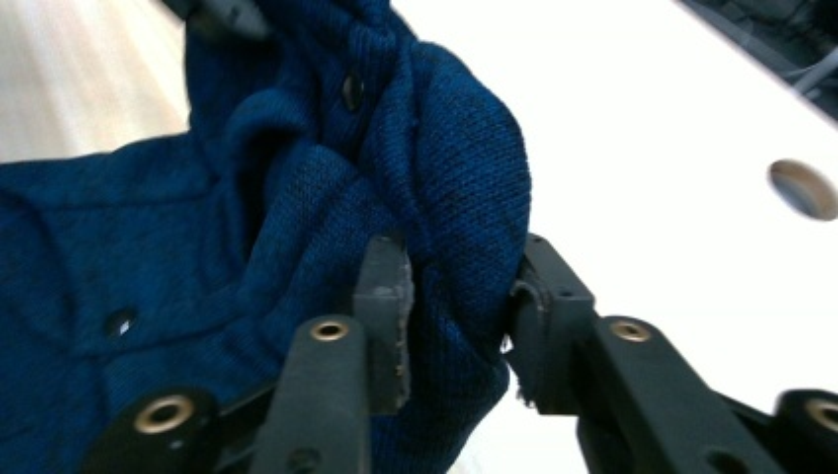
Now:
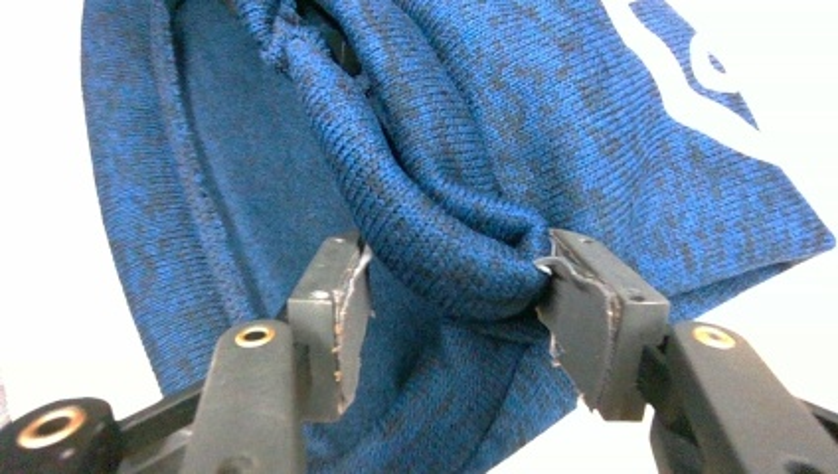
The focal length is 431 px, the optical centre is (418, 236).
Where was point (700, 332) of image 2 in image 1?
on the gripper
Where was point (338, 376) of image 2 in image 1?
moved
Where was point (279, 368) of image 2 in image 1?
on the gripper
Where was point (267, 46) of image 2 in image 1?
moved
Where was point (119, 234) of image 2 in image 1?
out of view
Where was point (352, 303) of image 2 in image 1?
on the gripper
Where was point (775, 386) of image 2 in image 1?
on the gripper
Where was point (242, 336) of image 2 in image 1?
on the gripper
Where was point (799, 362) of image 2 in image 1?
out of view
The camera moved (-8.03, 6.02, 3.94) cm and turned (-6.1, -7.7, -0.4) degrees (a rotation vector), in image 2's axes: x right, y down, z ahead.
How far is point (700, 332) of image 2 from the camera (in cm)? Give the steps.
Same point in image 1: it moves with the camera, so can't triangulate
Depth by eye ≈ 6.5 cm
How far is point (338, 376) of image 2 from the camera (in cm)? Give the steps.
Same point in image 1: it moved, so can't triangulate
Depth by eye ≈ 7.2 cm
